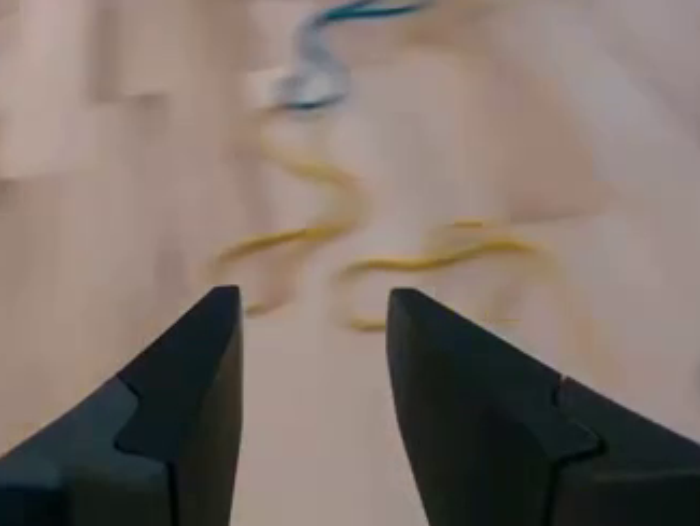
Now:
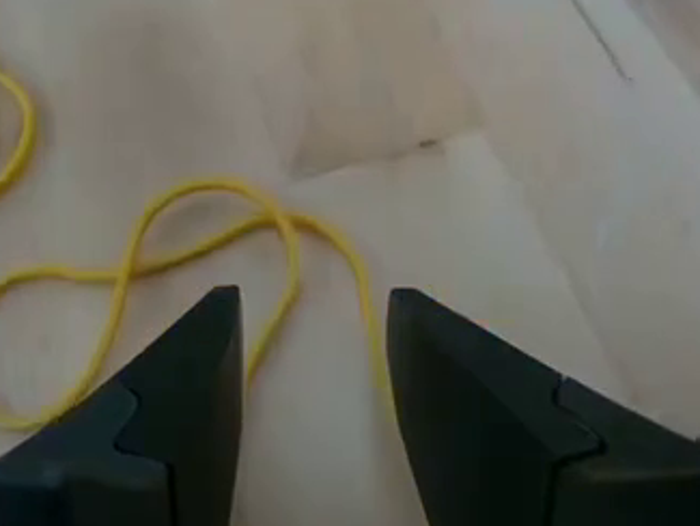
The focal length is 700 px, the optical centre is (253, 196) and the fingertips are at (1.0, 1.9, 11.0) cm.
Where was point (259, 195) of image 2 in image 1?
[490, 231]
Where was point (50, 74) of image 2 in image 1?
[368, 171]
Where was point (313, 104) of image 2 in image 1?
[518, 186]
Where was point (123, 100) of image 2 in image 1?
[410, 184]
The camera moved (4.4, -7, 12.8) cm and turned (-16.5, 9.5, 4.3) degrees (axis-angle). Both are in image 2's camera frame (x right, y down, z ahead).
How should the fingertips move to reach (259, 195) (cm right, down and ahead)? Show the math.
Match in image 1: (490, 231)
Lens distortion: small
With the camera's turn undone = (490, 231) rotated by (16.5, -9.5, -4.3) degrees = (365, 15)
Disparity in y = 15 - 195 = -180 px
Pixels from centre = 15 - 196 = -181 px
Depth = (focal length * move down - pixels from centre * move ahead) / disparity = (700 * (-7) - (-181) * 12.8) / (-180) = (-4900 - (-2316.8)) / (-180) = -2583.2 / (-180) = 14.4 cm
Right of the camera = (x - centre x) * depth / focal length = (259 - 253) * 14.4 / 700 = 0.1 cm
Down from the camera = (y - centre y) * depth / focal length = (195 - 196) * 14.4 / 700 = 0.0 cm
From the fingertips = (right, down, depth) - fingertips = (0.1, 0.0, 14.4) - (1.0, 1.9, 11.0) = (-0.9, -1.9, 3.4) cm
Between the fingers? no
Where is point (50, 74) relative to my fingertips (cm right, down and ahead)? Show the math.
Match in image 1: (368, 171)
Lens distortion: small
With the camera's turn undone = (368, 171) rotated by (16.5, -9.5, -4.3) degrees = (243, -42)
Disparity in x = 243 - 50 = 193 px
Pixels from centre = 243 - 253 = -10 px
Depth = (focal length * move right - pixels from centre * move ahead) / disparity = (700 * 4.4 - (-10) * 12.8) / 193 = (3080 - (-128)) / 193 = 3208 / 193 = 16.6 cm
Right of the camera = (x - centre x) * depth / focal length = (50 - 253) * 16.6 / 700 = -4.8 cm
Down from the camera = (y - centre y) * depth / focal length = (74 - 196) * 16.6 / 700 = -2.9 cm
From the fingertips = (right, down, depth) - fingertips = (-4.8, -2.9, 16.6) - (1.0, 1.9, 11.0) = (-5.8, -4.8, 5.6) cm
Between the fingers? no
